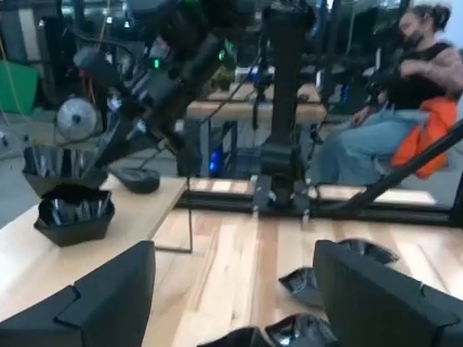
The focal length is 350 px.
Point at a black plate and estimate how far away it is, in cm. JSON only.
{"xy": [300, 282], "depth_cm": 53.4}
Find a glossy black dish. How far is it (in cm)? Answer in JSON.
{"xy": [76, 207], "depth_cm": 44.1}
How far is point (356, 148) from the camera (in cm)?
214.9
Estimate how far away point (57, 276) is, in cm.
36.2
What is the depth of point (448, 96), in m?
1.933
